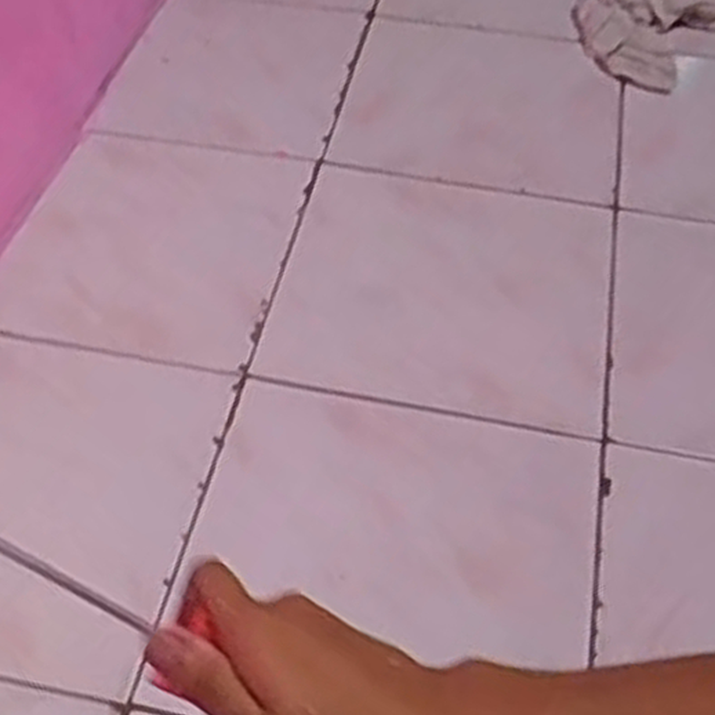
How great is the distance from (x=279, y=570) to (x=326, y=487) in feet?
0.244

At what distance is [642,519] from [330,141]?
515 millimetres

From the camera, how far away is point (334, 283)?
98.2 centimetres

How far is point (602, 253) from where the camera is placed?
3.427ft

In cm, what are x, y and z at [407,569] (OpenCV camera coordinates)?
(3.8, 16.2, 80.6)

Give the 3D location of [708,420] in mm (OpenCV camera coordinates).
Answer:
(289, 52, 888)

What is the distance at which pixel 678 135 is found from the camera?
46.57 inches

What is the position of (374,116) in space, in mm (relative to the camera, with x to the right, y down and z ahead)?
(18, -258, 1142)

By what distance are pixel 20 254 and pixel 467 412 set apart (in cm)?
45.6

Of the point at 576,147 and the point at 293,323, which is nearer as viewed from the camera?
the point at 293,323

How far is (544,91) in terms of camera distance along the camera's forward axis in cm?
120.2

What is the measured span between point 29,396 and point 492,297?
424 mm

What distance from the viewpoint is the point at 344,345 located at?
0.923 meters

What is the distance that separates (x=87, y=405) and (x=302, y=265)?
249 millimetres

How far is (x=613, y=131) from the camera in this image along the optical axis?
1187 millimetres

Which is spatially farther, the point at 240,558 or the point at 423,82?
the point at 423,82

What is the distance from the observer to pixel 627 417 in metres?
0.901

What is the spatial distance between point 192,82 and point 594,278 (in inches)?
19.72

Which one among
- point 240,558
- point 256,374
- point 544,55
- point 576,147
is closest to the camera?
point 240,558

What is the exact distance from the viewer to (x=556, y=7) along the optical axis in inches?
51.29

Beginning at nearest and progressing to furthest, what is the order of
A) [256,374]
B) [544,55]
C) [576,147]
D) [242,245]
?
[256,374] < [242,245] < [576,147] < [544,55]

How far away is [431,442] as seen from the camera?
0.869 meters

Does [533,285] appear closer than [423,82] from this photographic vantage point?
Yes
